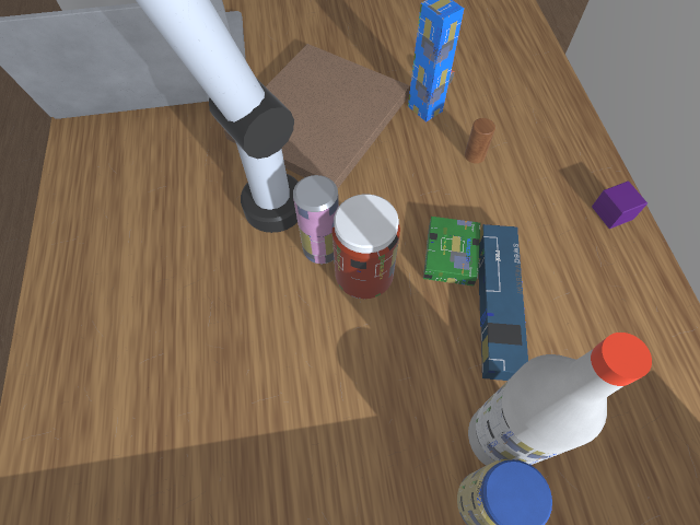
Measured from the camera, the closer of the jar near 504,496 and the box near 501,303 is the jar.
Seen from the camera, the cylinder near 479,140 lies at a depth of 720 mm.
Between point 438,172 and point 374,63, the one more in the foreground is point 438,172.
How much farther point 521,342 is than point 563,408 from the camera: 220 mm.
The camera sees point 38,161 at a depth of 1769 mm.
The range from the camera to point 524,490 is 434 mm.
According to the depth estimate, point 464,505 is 502 mm from the camera.
